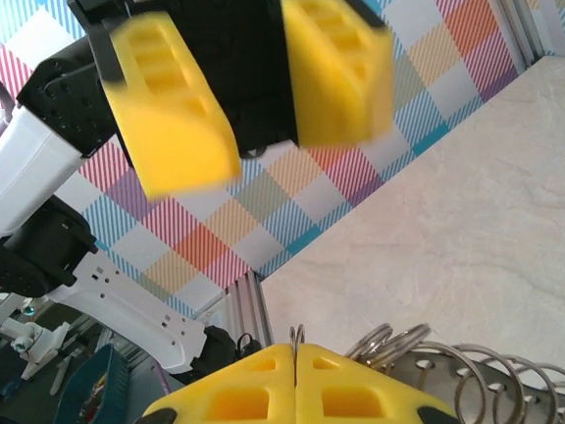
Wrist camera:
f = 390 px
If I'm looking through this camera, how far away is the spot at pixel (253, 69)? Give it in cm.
16.2 cm.
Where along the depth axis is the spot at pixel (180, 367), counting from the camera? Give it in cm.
49.3 cm.
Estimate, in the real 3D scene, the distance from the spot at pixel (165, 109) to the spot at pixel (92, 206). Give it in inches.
28.8 in.
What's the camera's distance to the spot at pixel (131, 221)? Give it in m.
0.772 m.
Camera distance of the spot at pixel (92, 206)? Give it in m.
0.746 m.
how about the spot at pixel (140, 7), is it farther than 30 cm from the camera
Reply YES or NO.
NO.
